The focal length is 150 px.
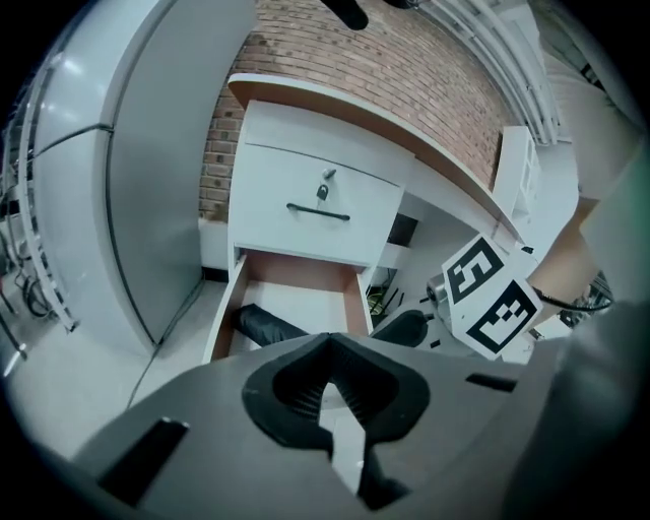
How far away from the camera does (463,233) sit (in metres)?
0.577

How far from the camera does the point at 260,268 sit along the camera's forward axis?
37.7 centimetres

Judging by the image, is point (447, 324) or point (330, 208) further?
point (330, 208)

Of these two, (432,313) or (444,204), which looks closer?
(432,313)

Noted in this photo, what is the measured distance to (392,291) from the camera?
981 millimetres

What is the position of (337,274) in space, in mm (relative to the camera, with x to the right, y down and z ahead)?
(27, 45, 415)

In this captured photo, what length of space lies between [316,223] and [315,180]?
8.0 cm

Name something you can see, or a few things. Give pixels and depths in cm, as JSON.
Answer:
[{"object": "umbrella", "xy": [269, 326], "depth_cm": 26.0}]

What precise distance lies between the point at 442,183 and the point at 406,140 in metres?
0.179

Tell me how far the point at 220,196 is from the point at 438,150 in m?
0.914

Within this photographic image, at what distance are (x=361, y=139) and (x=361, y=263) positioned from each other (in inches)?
10.10

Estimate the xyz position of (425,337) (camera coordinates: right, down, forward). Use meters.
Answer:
(0.103, 0.084, 0.137)

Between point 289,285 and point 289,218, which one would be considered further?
point 289,285

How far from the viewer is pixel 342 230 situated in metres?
0.303

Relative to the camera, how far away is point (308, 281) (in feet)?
1.412

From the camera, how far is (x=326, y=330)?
378 mm

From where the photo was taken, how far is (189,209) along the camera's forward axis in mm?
551

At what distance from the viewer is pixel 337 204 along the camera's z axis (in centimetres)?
27.9
